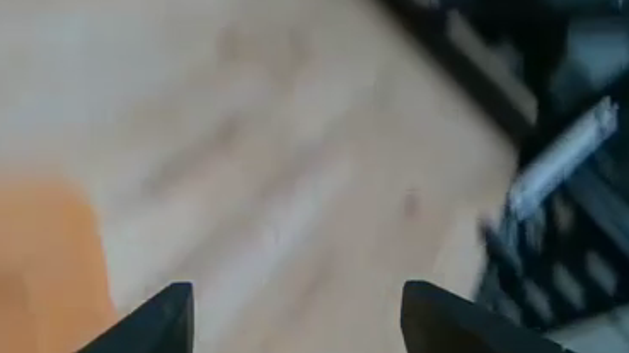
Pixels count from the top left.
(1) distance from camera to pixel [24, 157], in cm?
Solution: 29
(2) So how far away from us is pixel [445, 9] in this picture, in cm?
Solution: 73
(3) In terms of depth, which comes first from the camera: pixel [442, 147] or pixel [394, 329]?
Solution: pixel [394, 329]
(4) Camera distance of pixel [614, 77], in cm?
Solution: 66
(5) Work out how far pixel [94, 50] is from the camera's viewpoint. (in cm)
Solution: 37
